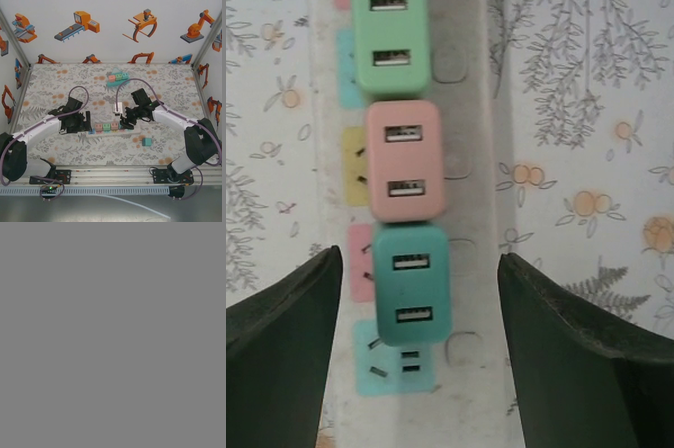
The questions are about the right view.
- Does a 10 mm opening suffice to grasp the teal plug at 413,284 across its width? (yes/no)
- No.
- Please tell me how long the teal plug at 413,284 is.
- About 40 mm.
